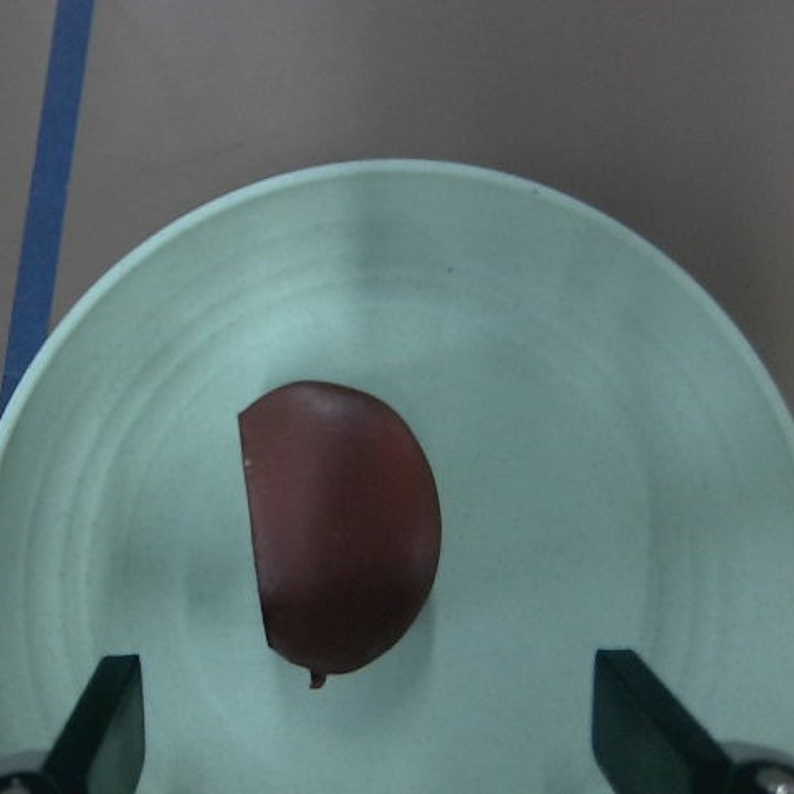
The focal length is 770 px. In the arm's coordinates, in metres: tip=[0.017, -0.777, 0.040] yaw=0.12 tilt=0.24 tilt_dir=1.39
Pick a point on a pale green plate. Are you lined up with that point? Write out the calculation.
Pale green plate: pixel (627, 492)
Going straight down, the gripper lands at: (363, 674)
Gap right in the image ≈ 0.075 m
Gap up in the image ≈ 0.037 m
Image right, in the arm's axes = (cos(yaw), sin(yaw)) = (cos(0.12), sin(0.12)) = (0.993, 0.120)
Image up, in the arm's axes = (-sin(yaw), cos(yaw)) = (-0.120, 0.993)
Move = gap right × image right + gap up × image up = 0.075 × (0.993, 0.120) + 0.037 × (-0.120, 0.993) = (0.070, 0.046) m
New position = tip + move = (0.017, -0.777) + (0.070, 0.046) = (0.087, -0.731) m
Distance to move = √(0.070² + 0.046²) = 0.084 m
Lined up (within 0.02 m)? 0.084 ≥ 0.02, so no
